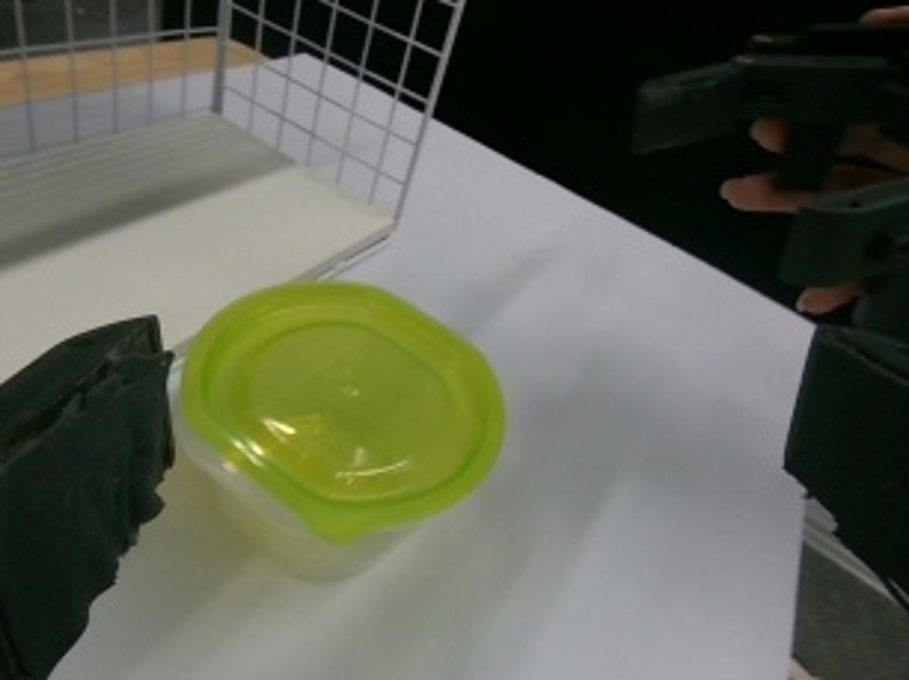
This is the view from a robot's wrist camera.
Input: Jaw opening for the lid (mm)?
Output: ~99 mm
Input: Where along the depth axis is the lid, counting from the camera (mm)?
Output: ~215 mm
